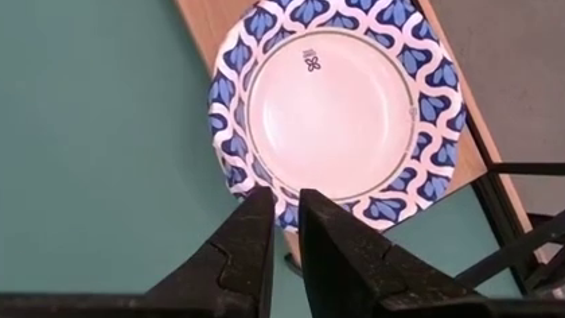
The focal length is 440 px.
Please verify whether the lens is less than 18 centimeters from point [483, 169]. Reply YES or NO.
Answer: NO
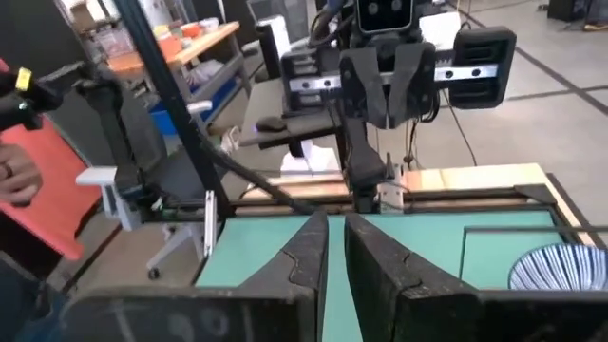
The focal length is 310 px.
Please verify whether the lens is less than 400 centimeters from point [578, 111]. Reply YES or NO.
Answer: YES
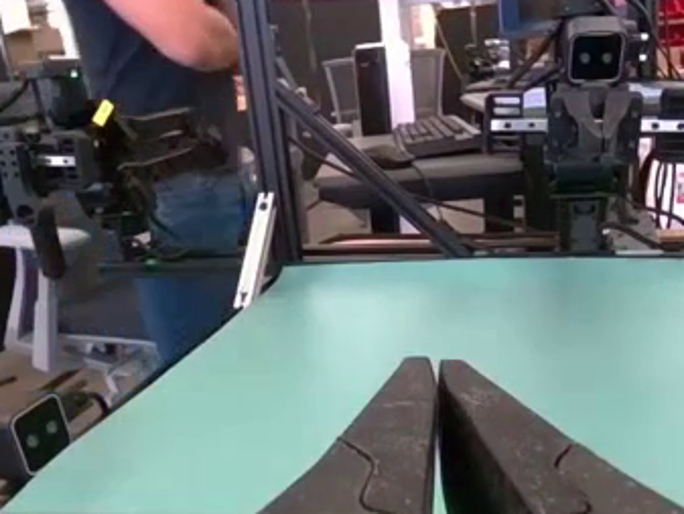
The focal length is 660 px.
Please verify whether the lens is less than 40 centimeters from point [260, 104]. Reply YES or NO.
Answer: NO
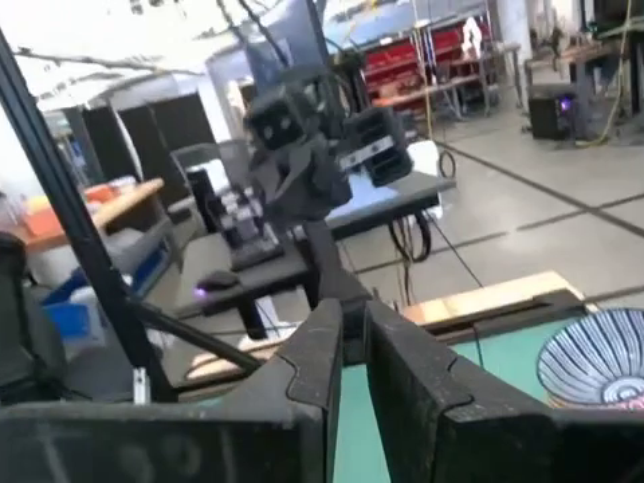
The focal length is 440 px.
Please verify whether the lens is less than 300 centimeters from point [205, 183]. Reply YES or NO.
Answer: YES
